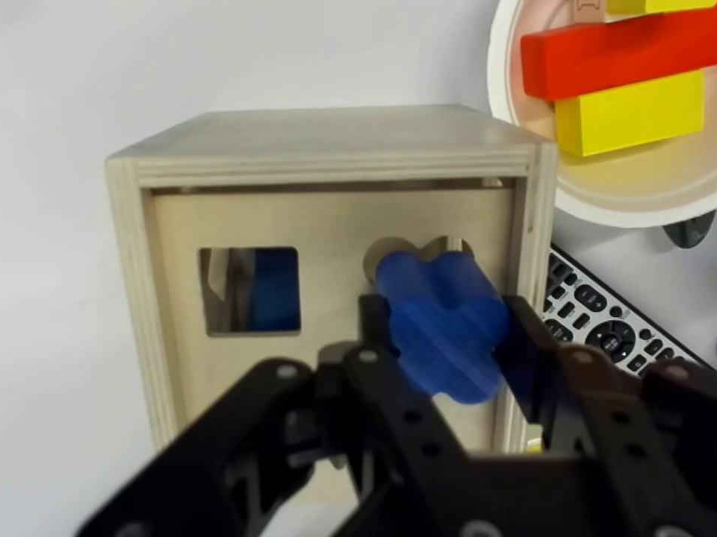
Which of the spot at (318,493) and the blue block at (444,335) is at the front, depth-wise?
The blue block at (444,335)
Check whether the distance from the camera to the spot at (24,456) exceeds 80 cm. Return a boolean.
False
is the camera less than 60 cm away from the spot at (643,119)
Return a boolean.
True
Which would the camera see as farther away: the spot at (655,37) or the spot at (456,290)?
The spot at (655,37)
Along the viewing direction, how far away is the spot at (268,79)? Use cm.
Around 29.0 cm
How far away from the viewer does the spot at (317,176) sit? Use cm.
Around 16.6 cm
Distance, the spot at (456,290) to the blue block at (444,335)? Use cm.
Around 1.5 cm
